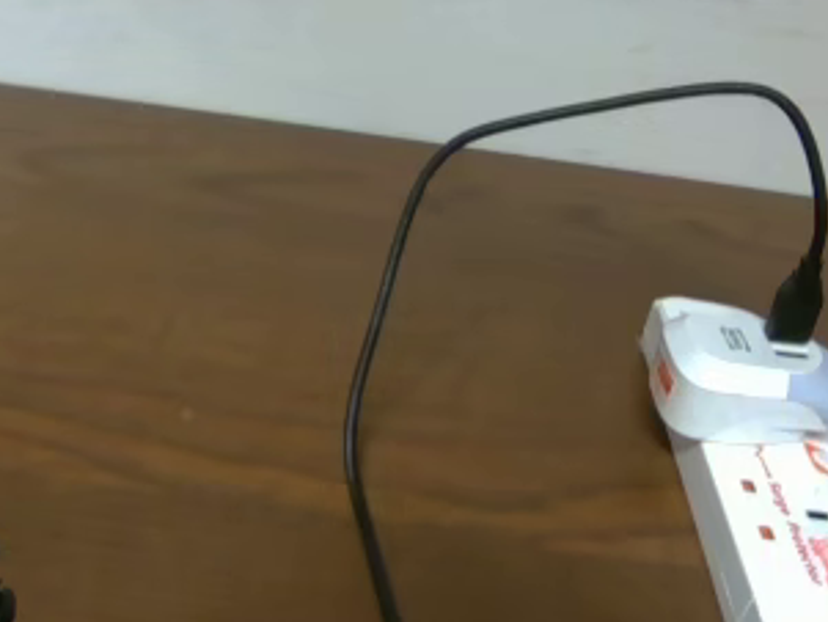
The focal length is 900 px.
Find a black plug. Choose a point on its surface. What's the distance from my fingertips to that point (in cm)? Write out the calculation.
Where the fingertips would meet: pixel (397, 599), depth ≈ 9.5 cm
Black plug: pixel (796, 312), depth ≈ 34.5 cm
Forward = object depth - fingertip depth = 34.5 - 9.5 = 25.0 cm
Right of the fingertips ≈ 15.4 cm
Down from the fingertips ≈ -1.9 cm
Total distance = √(forward² + right² + down²) = √(25.0² + 15.4² + (-1.9)²) = 29.4 cm
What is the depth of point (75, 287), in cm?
42.3
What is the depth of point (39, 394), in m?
0.358
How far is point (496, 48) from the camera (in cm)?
58.5
